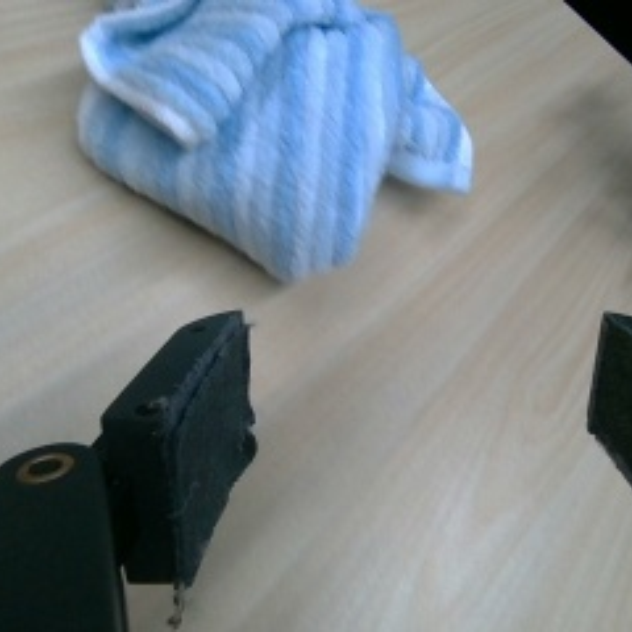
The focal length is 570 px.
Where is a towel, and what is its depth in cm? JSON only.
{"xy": [267, 111], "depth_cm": 16.7}
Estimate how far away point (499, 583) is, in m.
0.17
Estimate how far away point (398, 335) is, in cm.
20.2
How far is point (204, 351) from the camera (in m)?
0.08
